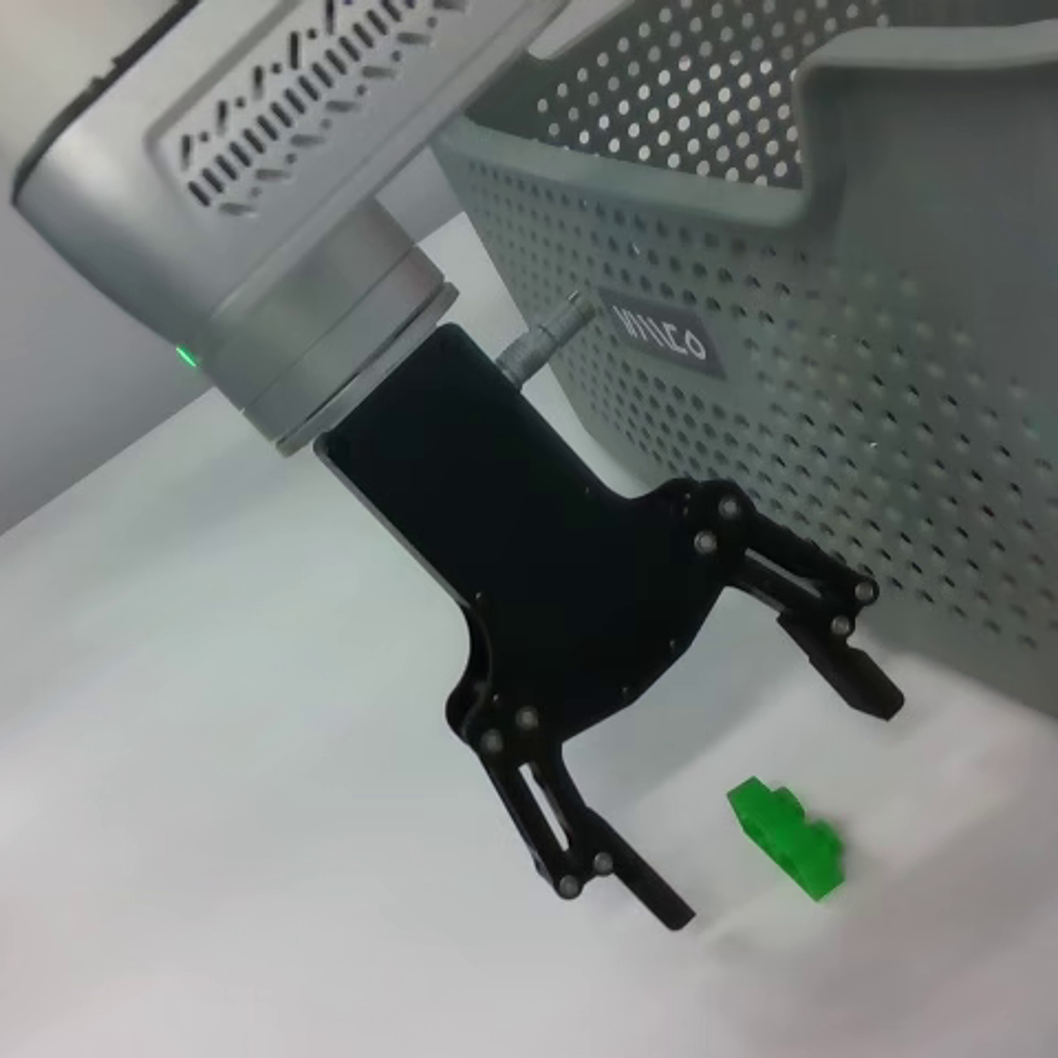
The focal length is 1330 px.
<question>Starting from the centre of the picture, which direction leads away from the green block at [805, 849], left or right?</question>
<answer>left</answer>
<question>Drag the green block at [805, 849] horizontally toward the nearest side edge of the frame. Which of its sides is at the front, right or left?</question>
<answer>right</answer>
